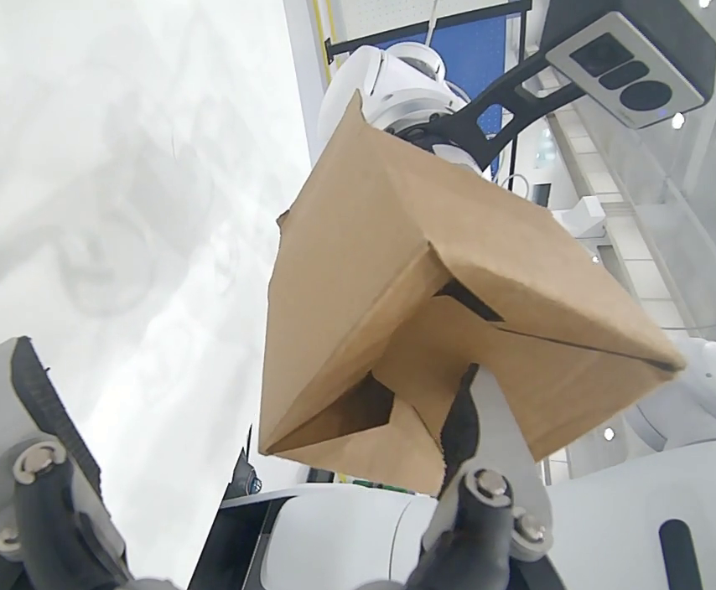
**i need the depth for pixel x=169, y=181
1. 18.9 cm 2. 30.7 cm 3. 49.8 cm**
2.

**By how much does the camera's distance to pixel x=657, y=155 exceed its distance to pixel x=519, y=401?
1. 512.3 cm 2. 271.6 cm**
1.

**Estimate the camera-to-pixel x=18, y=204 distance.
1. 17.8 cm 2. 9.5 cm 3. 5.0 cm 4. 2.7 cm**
1.

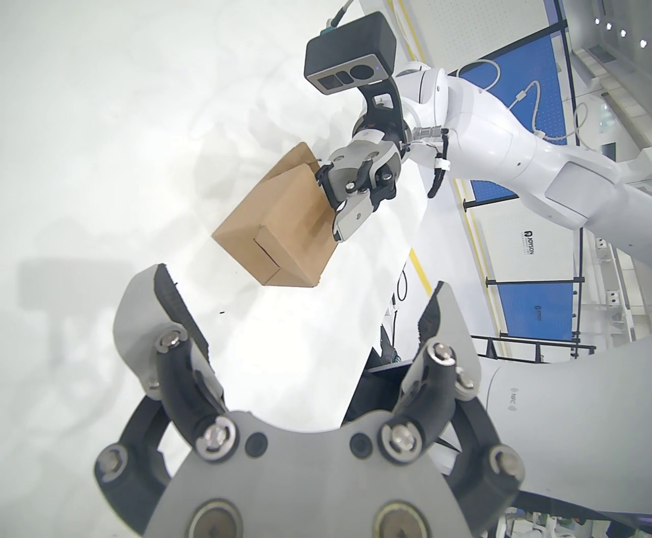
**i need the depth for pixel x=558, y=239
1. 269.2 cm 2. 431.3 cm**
1.

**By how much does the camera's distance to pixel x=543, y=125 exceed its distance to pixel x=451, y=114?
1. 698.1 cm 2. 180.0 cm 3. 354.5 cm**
2.

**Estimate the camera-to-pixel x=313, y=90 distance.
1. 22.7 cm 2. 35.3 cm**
2.

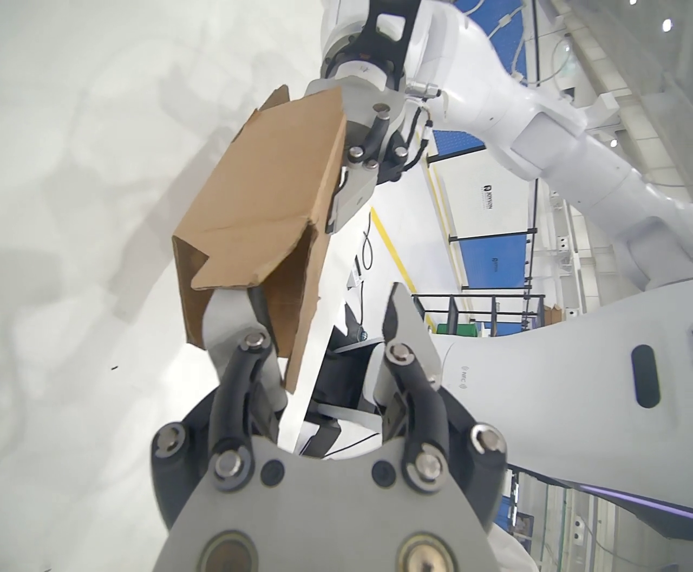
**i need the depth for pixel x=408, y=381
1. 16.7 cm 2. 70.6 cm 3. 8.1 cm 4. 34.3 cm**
3.

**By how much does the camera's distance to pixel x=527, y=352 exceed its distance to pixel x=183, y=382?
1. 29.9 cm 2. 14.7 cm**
2.

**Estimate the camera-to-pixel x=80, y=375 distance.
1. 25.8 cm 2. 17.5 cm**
2.

